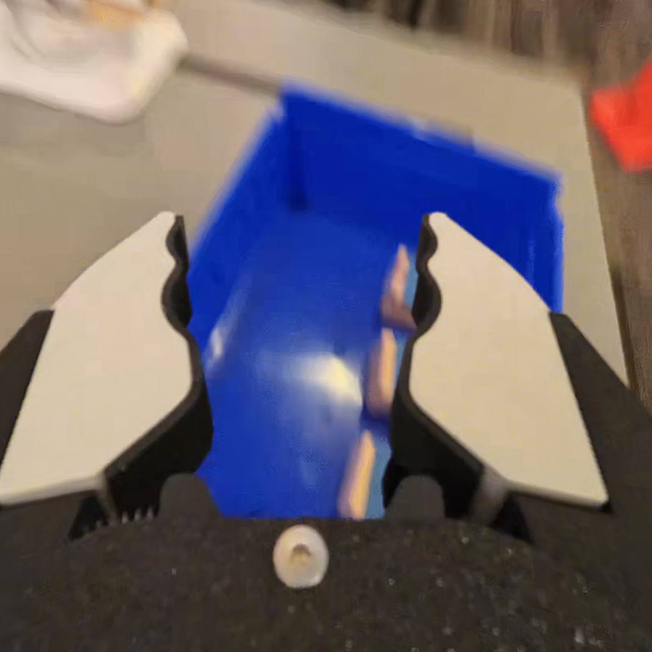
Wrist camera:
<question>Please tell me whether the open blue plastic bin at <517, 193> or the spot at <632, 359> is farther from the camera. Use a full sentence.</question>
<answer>Out of the open blue plastic bin at <517, 193> and the spot at <632, 359>, the one further from the camera is the spot at <632, 359>.</answer>
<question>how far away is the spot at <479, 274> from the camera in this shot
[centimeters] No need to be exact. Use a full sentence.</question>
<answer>The estimated depth of the spot at <479, 274> from the camera is 10 cm.</answer>
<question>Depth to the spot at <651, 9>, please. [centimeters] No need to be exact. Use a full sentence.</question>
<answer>The range from the camera to the spot at <651, 9> is 205 cm.</answer>
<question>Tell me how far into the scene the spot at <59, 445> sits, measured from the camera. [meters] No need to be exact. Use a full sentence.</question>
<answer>The spot at <59, 445> sits 0.07 m from the camera.</answer>
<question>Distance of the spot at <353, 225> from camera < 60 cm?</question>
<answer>yes</answer>
